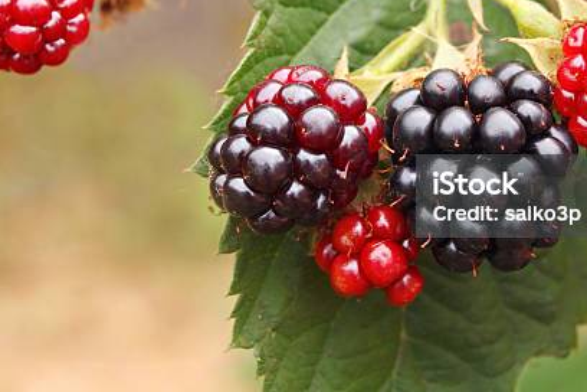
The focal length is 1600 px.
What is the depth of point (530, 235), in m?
0.169
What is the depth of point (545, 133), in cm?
16.9
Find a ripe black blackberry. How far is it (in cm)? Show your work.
Position in the image: (482, 131)
Opposite edges: (448, 69), (528, 261)
Size in pixels = sqrt((528 - 448)**2 + (261 - 69)**2) = 208 px
Actual size ~ 2.2 cm
Distance = focal length * actual size / size in pixels = 1600 * 2.2 / 208 = 16.9 cm
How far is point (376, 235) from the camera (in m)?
0.174
